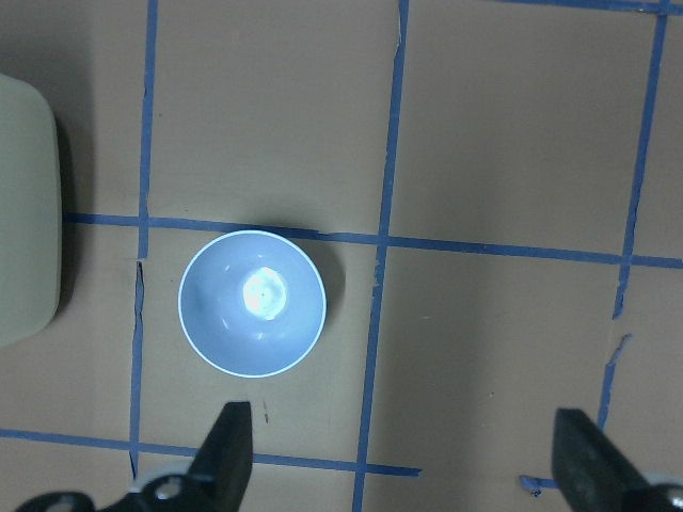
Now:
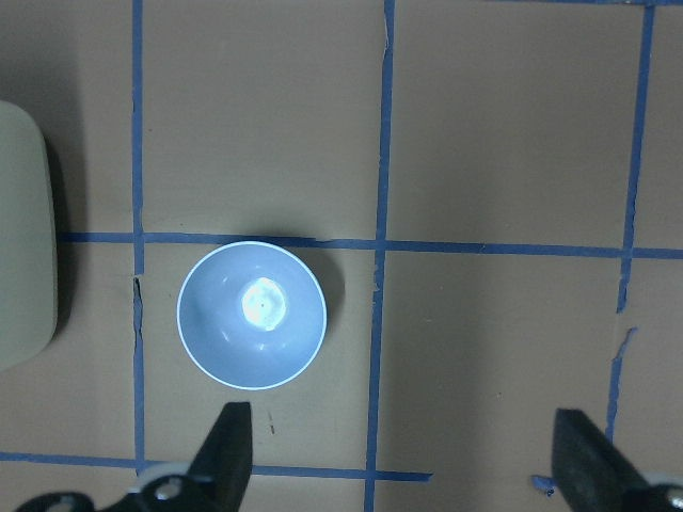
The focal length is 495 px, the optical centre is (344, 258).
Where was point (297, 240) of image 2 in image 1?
[300, 231]
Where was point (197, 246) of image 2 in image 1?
[202, 233]
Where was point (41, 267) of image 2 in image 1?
[46, 245]
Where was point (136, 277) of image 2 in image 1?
[139, 261]
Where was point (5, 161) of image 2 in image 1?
[16, 139]
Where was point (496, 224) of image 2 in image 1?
[498, 225]
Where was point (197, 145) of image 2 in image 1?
[206, 133]
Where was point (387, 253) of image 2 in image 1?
[389, 249]
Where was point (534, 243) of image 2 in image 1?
[534, 246]
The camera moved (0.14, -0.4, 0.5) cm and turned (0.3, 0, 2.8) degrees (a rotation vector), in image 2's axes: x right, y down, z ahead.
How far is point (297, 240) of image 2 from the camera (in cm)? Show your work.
In image 1: (300, 231)
Lens distortion: small
Corrected for the turn = (300, 231) rotated by (-0.3, 0, -2.8) degrees = (299, 236)
Shift in y = 236 − 240 = -4 px, too small to triangulate
Depth ≈ 49.2 cm
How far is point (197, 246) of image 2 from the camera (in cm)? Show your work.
In image 1: (202, 233)
Lens distortion: small
Corrected for the turn = (202, 233) rotated by (-0.3, 0, -2.8) degrees = (201, 243)
Shift in x = 201 − 197 = 4 px, too small to triangulate
Depth ≈ 49.6 cm
